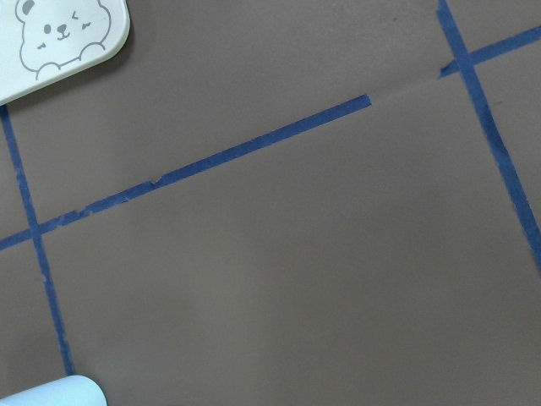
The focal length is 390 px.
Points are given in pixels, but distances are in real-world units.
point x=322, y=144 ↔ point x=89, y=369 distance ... 29 centimetres.
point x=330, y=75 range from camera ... 31 centimetres.
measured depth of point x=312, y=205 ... 31 centimetres.
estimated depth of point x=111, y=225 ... 35 centimetres.
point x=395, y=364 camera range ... 29 centimetres.
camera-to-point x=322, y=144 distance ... 31 centimetres.
